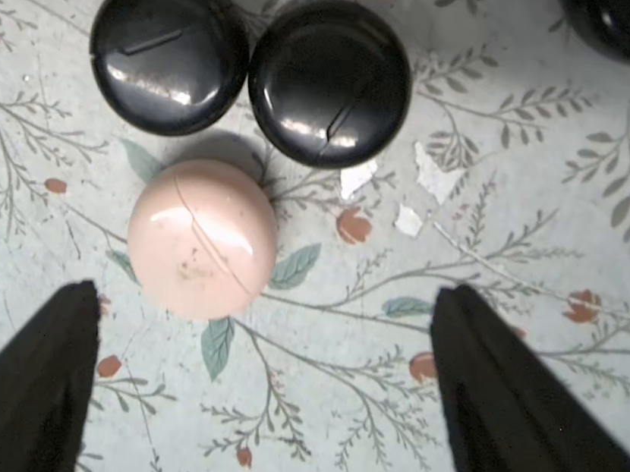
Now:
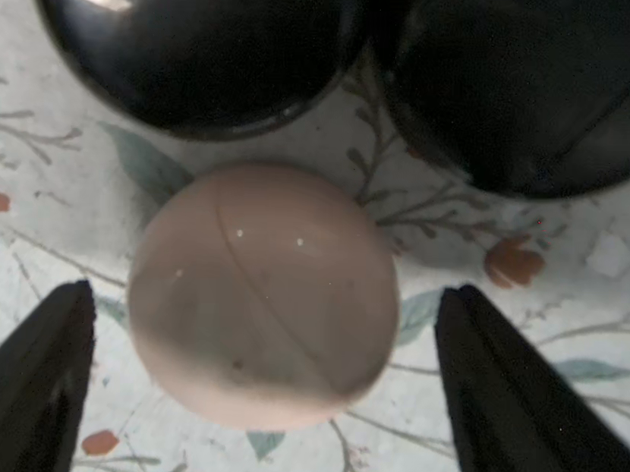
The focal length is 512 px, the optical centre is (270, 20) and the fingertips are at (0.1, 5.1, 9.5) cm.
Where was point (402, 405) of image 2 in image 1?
[301, 334]
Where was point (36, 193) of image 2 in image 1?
[81, 181]
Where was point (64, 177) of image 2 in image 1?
[98, 170]
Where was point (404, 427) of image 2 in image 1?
[304, 352]
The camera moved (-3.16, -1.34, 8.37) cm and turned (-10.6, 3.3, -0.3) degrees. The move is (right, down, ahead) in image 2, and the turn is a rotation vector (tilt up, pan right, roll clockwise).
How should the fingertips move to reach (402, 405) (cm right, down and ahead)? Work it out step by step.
Match in image 1: (301, 334)
Lens distortion: small
Without the rotation = (301, 334) rotated by (10.6, -3.3, 0.3) degrees = (269, 215)
Disparity in y = 215 - 405 = -190 px
Pixels from centre = 215 - 20 = 195 px
Depth = (focal length × move down - pixels from centre × move ahead) / disparity = (512 × (-1.34) - 195 × 8.37) / (-190) = (-686.08 - 1632.15) / (-190) = -2318.23 / (-190) = 12.2 cm
Right of the camera ≈ 3.2 cm
Down from the camera ≈ 8.6 cm
Offset = (right, down, depth) - fingertips = (3.2, 8.6, 12.2) - (0.1, 5.1, 9.5) = (3.1, 3.5, 2.7) cm
Between the fingers? no
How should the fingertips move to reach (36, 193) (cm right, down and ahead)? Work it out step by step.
Match in image 1: (81, 181)
Lens distortion: small
Without the rotation = (81, 181) rotated by (10.6, -3.3, 0.3) degrees = (54, 83)
Disparity in y = 83 - 193 = -110 px
Pixels from centre = 83 - 20 = 63 px
Depth = (focal length × move down - pixels from centre × move ahead) / disparity = (512 × (-1.34) - 63 × 8.37) / (-110) = (-686.08 - 527.31) / (-110) = -1213.39 / (-110) = 11.0 cm
Right of the camera ≈ -5.0 cm
Down from the camera ≈ 3.5 cm
Offset = (right, down, depth) - fingertips = (-5.0, 3.5, 11.0) - (0.1, 5.1, 9.5) = (-5.1, -1.6, 1.5) cm
Between the fingers? no
